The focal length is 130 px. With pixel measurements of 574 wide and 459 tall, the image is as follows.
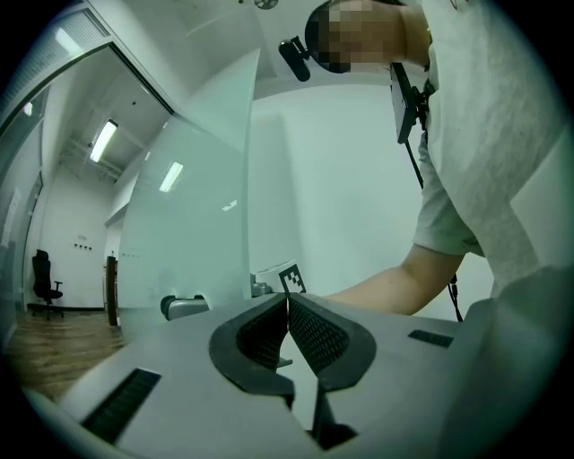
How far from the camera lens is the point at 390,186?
521mm

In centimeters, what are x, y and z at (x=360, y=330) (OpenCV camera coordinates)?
(3.7, 5.2, 5.5)

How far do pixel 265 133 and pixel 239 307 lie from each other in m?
0.985

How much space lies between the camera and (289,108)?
2.589ft

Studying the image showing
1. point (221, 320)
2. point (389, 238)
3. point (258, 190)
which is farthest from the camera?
point (258, 190)

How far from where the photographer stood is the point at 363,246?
514 mm

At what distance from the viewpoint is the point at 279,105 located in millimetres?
823

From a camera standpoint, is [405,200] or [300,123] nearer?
[405,200]

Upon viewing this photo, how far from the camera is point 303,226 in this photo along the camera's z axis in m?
0.607

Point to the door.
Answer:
(196, 205)

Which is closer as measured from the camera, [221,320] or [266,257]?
[221,320]

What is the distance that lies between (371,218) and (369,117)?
2.142ft

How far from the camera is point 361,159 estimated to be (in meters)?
0.572

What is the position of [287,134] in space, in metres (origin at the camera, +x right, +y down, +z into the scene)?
(-0.001, -0.584, 0.739)

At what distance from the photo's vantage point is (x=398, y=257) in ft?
1.533

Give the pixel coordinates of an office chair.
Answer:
[45,280]

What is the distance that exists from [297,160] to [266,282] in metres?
0.664

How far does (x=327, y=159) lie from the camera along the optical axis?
62.7cm

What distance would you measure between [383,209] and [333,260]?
31.3cm
